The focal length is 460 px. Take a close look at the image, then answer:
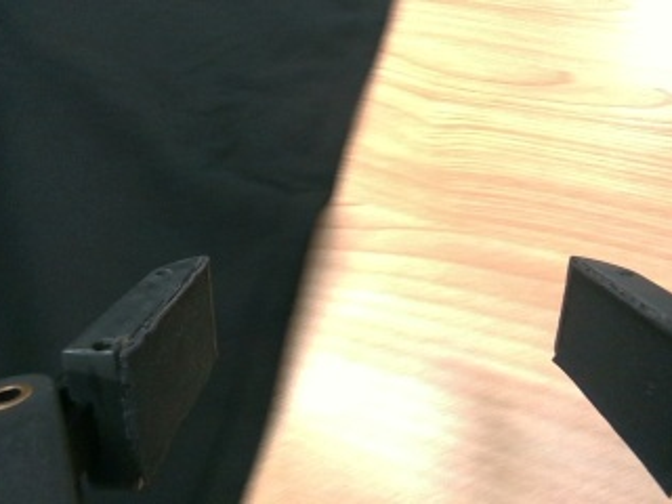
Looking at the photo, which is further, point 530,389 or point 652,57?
point 652,57

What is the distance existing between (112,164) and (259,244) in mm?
80

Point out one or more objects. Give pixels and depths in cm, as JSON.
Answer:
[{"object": "table", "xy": [534, 158], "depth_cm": 18.0}, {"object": "trousers", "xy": [114, 135], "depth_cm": 20.6}]

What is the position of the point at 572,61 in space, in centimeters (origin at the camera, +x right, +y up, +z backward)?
(11.0, 8.8, -20.7)

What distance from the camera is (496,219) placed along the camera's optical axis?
167 millimetres

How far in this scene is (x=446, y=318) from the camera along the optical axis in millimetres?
149

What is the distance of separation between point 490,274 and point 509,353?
0.028m

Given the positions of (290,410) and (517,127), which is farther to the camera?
(517,127)

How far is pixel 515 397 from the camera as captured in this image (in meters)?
0.134

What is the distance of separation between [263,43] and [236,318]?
0.149 m

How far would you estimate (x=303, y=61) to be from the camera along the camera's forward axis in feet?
0.726

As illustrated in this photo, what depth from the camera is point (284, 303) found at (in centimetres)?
15.7

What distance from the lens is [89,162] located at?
7.82 inches

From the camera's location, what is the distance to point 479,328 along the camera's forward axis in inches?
5.75

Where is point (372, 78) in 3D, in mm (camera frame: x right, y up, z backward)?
(17, 81, -212)

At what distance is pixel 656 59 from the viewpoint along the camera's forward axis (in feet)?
0.671

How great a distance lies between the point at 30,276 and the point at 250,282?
0.084 metres
